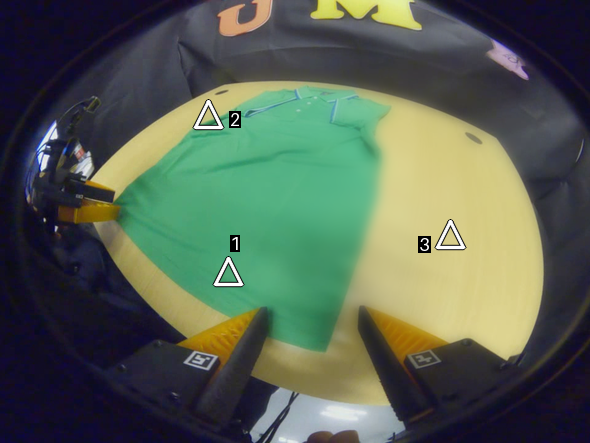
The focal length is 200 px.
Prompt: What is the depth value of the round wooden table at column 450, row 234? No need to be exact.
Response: 18 centimetres

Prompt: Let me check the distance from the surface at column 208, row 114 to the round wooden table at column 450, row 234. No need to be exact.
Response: 60 centimetres

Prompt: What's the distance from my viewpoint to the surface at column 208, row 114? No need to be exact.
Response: 42 centimetres

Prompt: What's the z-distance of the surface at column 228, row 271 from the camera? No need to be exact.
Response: 18 centimetres

